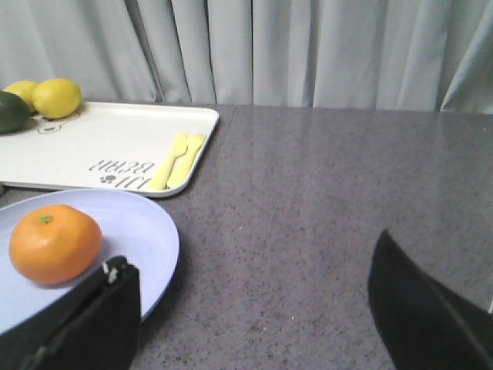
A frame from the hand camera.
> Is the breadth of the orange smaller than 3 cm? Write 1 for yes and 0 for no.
0
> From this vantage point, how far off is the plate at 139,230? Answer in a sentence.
The camera is 40.0 cm from the plate at 139,230.
